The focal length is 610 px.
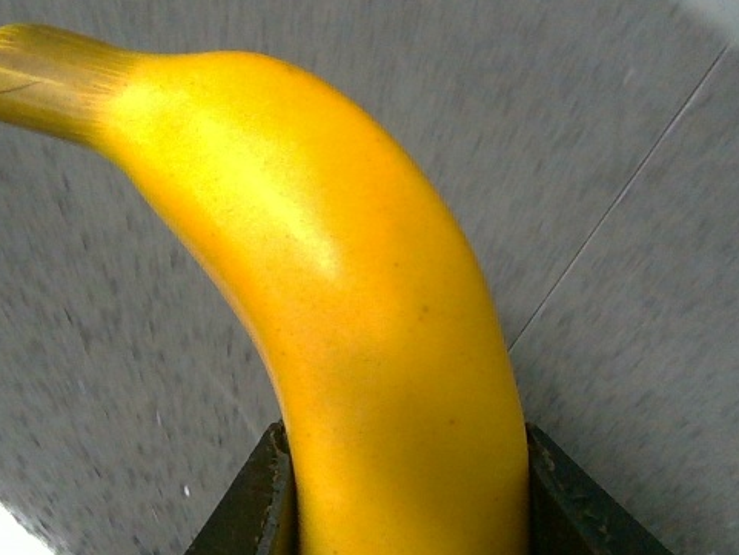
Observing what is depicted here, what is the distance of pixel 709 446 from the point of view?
0.657 feet

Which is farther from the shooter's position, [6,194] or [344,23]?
[344,23]

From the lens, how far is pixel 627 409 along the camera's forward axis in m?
0.198

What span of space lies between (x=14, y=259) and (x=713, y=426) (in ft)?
0.733

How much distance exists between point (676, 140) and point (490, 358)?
0.189 m

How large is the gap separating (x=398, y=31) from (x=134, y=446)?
0.165m

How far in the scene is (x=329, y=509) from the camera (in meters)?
0.076

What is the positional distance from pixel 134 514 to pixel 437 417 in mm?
118

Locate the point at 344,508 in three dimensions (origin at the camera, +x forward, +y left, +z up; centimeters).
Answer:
(7.5, 0.3, -2.9)

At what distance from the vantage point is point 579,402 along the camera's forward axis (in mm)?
195

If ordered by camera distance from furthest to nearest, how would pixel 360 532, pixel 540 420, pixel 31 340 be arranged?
pixel 540 420
pixel 31 340
pixel 360 532

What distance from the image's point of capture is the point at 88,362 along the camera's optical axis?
0.546 feet

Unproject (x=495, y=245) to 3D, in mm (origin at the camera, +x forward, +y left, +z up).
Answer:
(205, -41, 10)

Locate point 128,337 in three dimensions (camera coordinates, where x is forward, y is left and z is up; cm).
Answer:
(17.1, 6.9, -1.7)

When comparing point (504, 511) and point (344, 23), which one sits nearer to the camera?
point (504, 511)

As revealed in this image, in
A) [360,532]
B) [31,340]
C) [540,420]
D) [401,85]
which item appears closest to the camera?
[360,532]

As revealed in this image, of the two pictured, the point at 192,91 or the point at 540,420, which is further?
the point at 540,420

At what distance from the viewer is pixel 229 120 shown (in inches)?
3.30

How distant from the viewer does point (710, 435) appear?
0.202 metres

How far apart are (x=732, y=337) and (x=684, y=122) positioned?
8.2 cm

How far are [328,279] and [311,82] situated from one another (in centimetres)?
3.2

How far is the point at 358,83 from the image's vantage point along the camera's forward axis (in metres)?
0.212

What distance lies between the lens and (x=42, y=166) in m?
0.180
